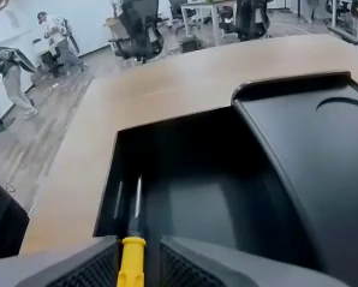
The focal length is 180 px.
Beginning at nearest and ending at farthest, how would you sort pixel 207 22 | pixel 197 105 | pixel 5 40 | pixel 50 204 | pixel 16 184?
pixel 50 204 → pixel 197 105 → pixel 16 184 → pixel 5 40 → pixel 207 22

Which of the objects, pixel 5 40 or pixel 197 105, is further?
pixel 5 40

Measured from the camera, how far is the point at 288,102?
157 mm

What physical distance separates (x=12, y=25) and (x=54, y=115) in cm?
354.6

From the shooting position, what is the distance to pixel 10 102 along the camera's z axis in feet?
8.98

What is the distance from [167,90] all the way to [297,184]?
0.977 feet

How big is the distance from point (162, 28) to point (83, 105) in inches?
196.68

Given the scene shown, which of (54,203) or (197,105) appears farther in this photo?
(197,105)

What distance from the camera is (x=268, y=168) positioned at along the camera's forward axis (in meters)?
0.13

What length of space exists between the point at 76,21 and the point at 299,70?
218.87 inches

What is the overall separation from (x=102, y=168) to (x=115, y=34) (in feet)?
17.59

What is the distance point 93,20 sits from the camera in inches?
156.98

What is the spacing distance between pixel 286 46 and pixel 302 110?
1.410 feet

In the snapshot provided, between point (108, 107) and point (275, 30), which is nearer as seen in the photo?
point (108, 107)

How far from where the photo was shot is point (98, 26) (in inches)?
162.96

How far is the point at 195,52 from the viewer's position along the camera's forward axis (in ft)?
1.66

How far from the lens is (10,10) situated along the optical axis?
9.093ft

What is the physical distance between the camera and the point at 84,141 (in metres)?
0.28

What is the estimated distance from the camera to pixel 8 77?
70.76 inches

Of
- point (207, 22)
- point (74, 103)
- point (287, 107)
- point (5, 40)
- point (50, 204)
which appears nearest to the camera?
point (287, 107)

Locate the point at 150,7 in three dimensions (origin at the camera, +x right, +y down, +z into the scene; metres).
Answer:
(-0.248, -1.522, 1.763)

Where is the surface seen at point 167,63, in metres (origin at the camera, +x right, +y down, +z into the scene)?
(-0.025, -0.221, 0.480)

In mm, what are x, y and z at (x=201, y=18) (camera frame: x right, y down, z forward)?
(697, -3226, 4315)
